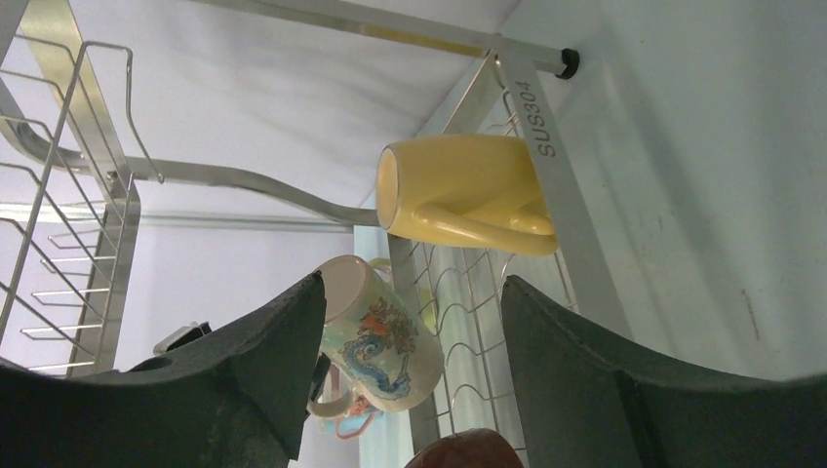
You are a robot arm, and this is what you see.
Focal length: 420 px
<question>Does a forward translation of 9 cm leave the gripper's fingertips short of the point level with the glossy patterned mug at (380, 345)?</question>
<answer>Nope.</answer>
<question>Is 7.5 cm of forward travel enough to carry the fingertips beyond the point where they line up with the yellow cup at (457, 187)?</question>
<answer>Nope.</answer>
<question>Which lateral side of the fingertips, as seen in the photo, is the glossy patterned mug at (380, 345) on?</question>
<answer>Left.</answer>
